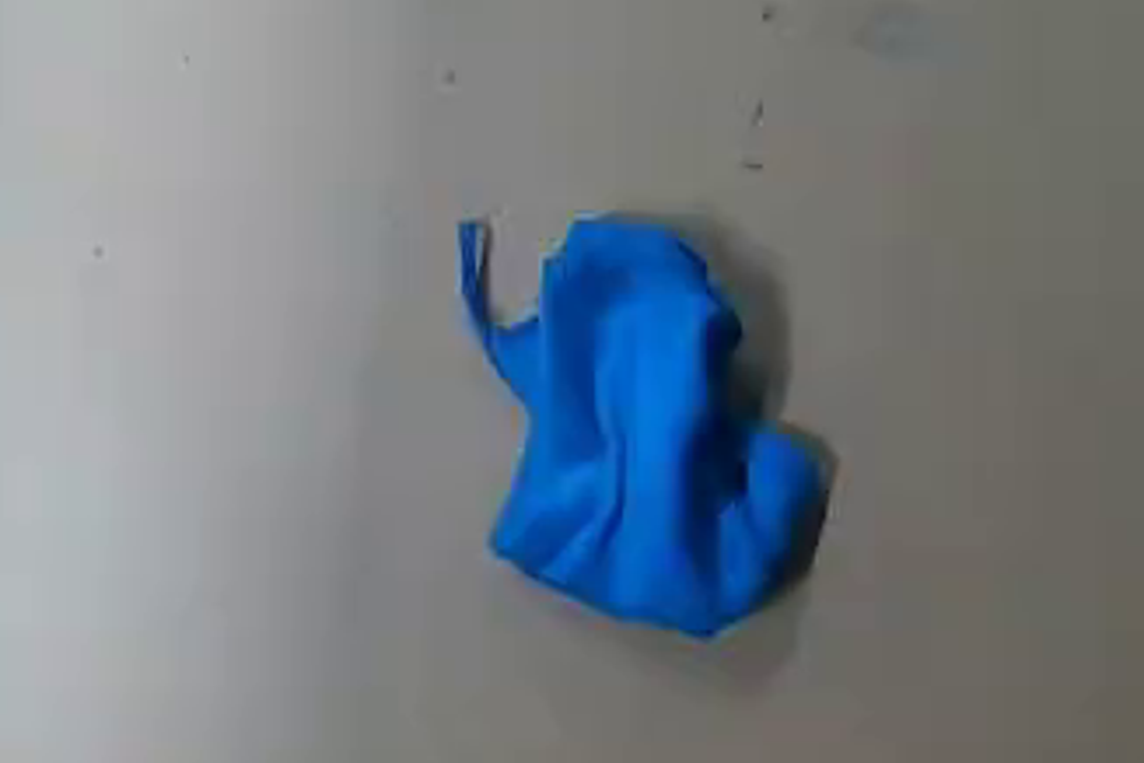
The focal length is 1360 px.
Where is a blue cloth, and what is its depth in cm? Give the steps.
Pixel: (659, 505)
Endpoints: (620, 221), (672, 627)
Span in pixels = √((672 − 620)² + (627 − 221)²) = 409 px
True span ≈ 15.4 cm
Distance from the camera = focal length × true span ÷ span in pixels = 1360 × 15.4 ÷ 409 = 51.2 cm
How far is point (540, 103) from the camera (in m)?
0.522
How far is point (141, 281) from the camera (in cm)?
53.8
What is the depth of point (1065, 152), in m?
0.519
